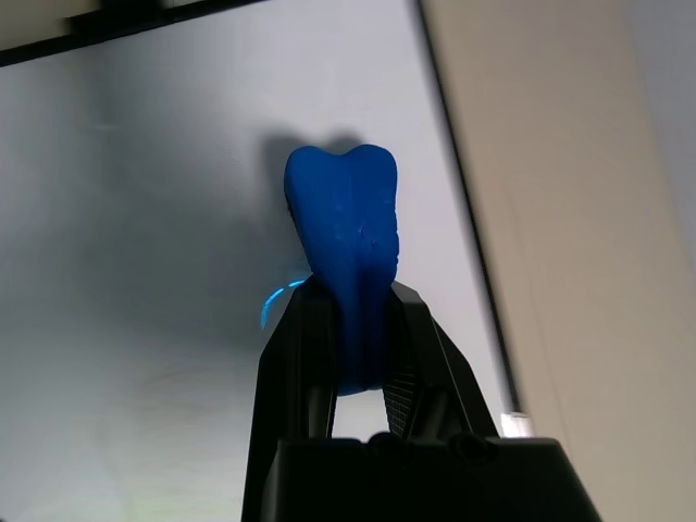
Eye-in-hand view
camera to the spot at pixel (425,358) longer than camera to the spot at pixel (389,189)?
no

Is it the spot at pixel (111,480) or the spot at pixel (372,350) that's farther from the camera? Reply in plain English.
From the camera's viewpoint, the farther of the spot at pixel (111,480) and the spot at pixel (372,350) is the spot at pixel (111,480).

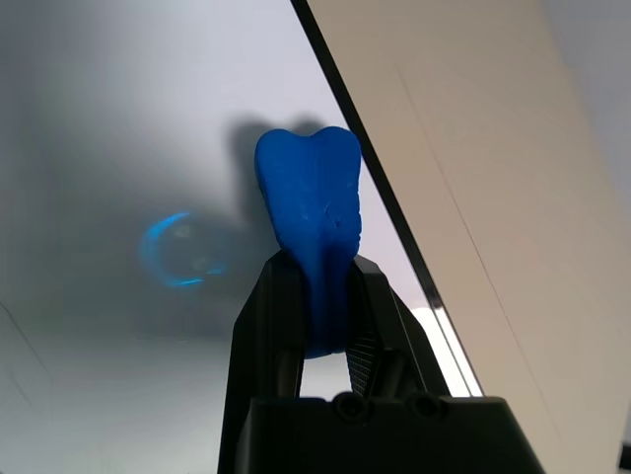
camera to the spot at pixel (379,309) longer than camera to the blue eraser near (311,197)?
no

Is it the spot at pixel (350,241) or the spot at pixel (375,328) that's farther from the camera? Reply in plain English.
From the camera's viewpoint, the farther of the spot at pixel (350,241) and the spot at pixel (375,328) is the spot at pixel (350,241).

